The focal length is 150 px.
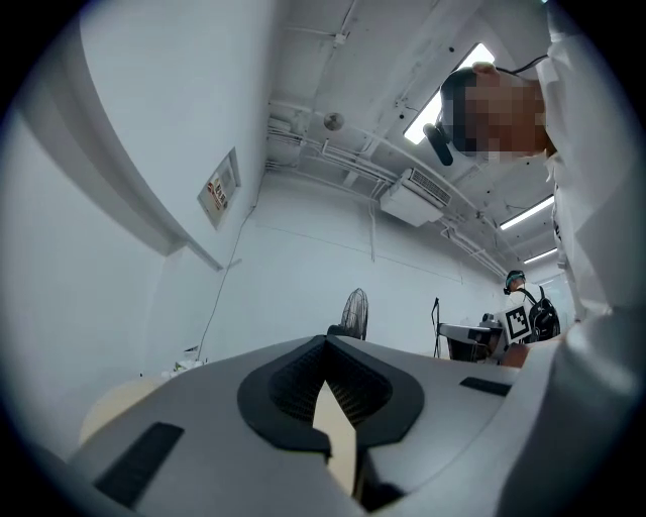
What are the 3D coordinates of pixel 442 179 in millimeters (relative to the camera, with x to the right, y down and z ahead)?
(1688, -1105, 1647)

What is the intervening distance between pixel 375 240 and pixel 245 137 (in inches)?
82.63

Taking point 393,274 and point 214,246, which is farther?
point 393,274

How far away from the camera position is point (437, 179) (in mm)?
1990

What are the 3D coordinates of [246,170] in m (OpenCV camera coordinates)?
(-0.771, -0.928, 1.376)

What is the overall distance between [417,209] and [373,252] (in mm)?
1031

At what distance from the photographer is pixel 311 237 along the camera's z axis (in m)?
1.96

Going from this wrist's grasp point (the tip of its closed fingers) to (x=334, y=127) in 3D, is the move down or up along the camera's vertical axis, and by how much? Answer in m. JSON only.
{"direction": "up", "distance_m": 1.383}

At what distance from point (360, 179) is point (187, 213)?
246.1 cm

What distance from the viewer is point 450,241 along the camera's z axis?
3.05 m

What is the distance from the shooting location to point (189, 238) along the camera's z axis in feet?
2.66

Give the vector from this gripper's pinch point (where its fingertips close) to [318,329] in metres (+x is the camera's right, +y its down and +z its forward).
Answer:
(-0.033, 0.740, 1.508)

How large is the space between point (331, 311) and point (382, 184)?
6.682ft

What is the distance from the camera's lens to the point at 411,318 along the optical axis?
2050mm

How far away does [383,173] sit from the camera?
6.587 feet

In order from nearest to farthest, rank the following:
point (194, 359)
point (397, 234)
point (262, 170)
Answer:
point (194, 359) < point (262, 170) < point (397, 234)

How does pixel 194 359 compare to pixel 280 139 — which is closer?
pixel 194 359

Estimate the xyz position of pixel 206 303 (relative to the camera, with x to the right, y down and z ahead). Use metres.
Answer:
(-1.089, 0.426, 1.231)

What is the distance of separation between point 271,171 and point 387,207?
74.14 inches

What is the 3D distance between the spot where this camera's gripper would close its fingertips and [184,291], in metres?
1.26

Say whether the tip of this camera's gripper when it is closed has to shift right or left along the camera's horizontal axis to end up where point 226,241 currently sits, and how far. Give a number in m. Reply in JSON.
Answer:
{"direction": "left", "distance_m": 0.945}

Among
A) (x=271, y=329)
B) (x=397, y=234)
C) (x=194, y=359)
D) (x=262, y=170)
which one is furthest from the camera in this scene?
(x=397, y=234)

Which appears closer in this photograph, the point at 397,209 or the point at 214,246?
the point at 214,246

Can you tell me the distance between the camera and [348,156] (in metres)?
1.83

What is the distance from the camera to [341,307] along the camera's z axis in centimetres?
178.8

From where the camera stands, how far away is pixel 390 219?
253.3cm

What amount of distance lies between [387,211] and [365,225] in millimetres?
457
